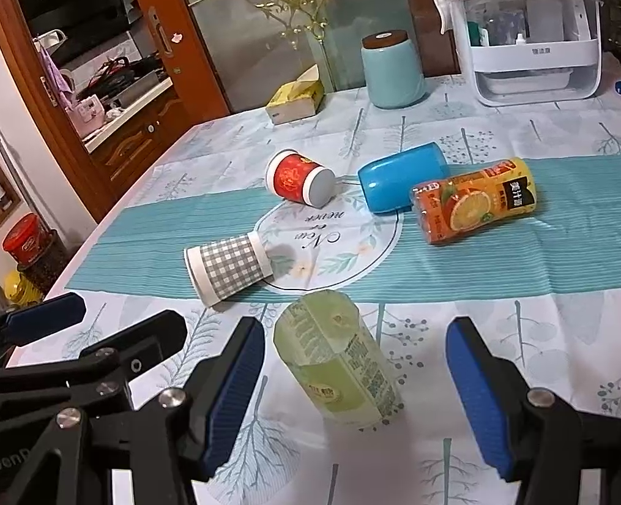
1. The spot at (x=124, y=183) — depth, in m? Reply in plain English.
The camera sees the spot at (x=124, y=183) at a depth of 1.562 metres.
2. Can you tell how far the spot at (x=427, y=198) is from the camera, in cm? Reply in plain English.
The estimated depth of the spot at (x=427, y=198) from the camera is 34.8 centimetres.
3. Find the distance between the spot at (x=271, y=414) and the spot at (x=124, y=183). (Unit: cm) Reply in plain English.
The spot at (x=271, y=414) and the spot at (x=124, y=183) are 157.2 centimetres apart.
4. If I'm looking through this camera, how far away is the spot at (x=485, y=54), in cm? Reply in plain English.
The distance from the camera to the spot at (x=485, y=54) is 47.6 centimetres.
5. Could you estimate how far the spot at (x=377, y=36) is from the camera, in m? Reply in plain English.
Looking through the camera, the spot at (x=377, y=36) is about 0.607 metres away.
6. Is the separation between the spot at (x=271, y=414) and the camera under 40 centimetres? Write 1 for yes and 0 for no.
1
